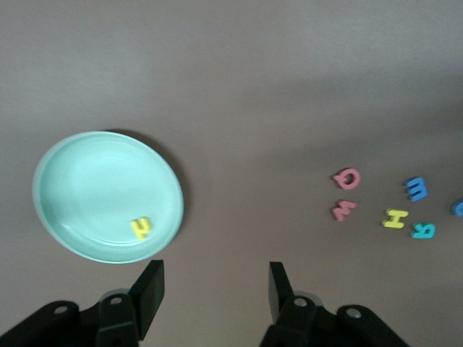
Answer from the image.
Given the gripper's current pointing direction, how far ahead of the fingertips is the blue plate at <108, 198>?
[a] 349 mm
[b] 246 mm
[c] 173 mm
[b] 246 mm
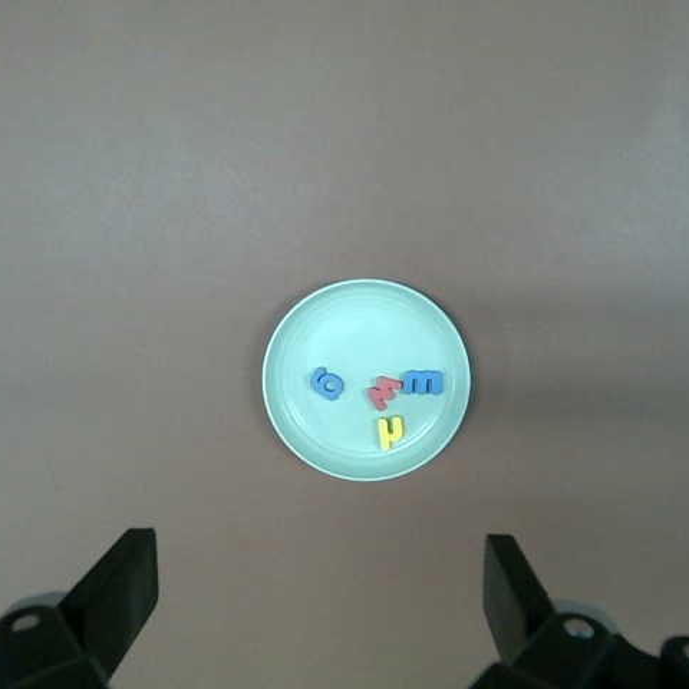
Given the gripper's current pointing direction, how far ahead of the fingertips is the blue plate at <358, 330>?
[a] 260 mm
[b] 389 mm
[b] 389 mm
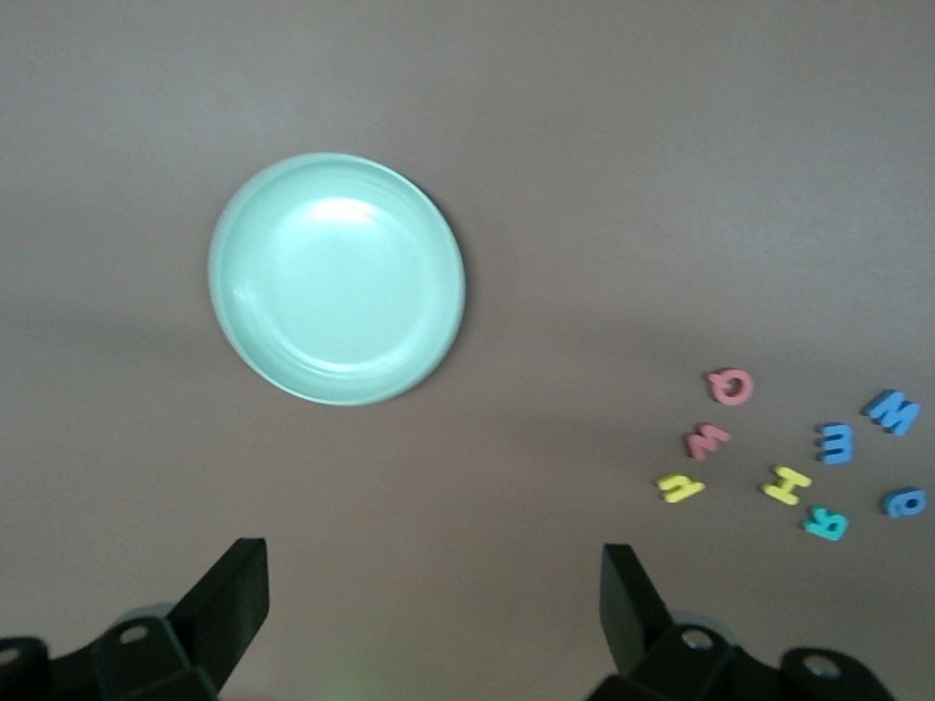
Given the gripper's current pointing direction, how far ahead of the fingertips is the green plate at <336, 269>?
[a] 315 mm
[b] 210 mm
[a] 315 mm
